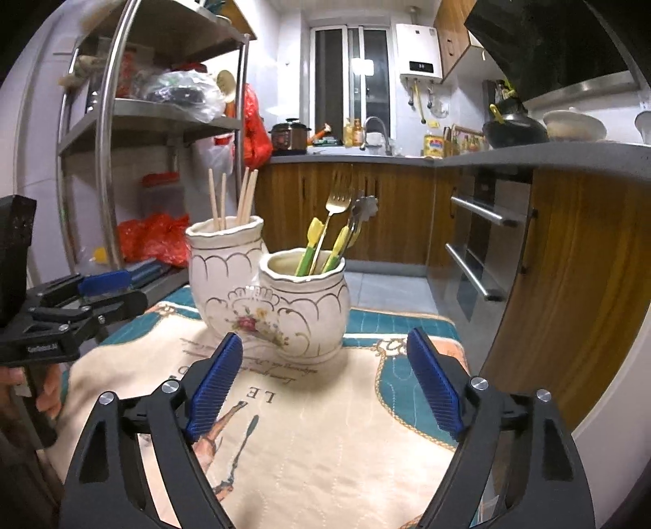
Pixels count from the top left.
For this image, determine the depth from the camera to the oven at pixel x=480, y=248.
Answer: 72.3 centimetres
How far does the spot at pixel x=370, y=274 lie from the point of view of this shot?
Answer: 170.5 centimetres
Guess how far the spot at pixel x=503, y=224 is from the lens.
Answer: 50.3 centimetres
